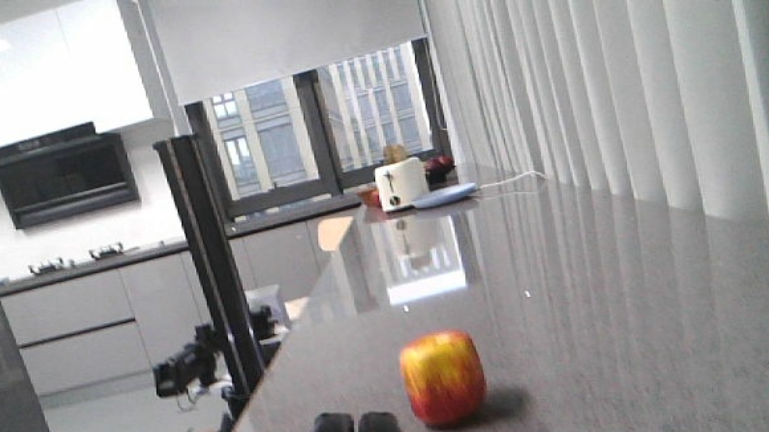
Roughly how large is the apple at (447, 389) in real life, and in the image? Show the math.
Physical size: about 7.2 cm
Endpoints: (429, 334), (458, 420)
Size in pixels = sqrt((458 - 429)^2 + (420 - 334)^2) = 91 px
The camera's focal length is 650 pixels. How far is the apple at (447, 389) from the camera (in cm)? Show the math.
Distance = focal length * physical size / size in pixels = 650 * 7.2 / 91 = 51.4 cm
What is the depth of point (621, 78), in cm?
122.5
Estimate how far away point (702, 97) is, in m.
0.920
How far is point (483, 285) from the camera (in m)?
0.946
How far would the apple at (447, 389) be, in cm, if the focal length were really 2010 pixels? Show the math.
Distance = focal length * physical size / size in pixels = 2010 * 7.2 / 91 = 159.0 cm
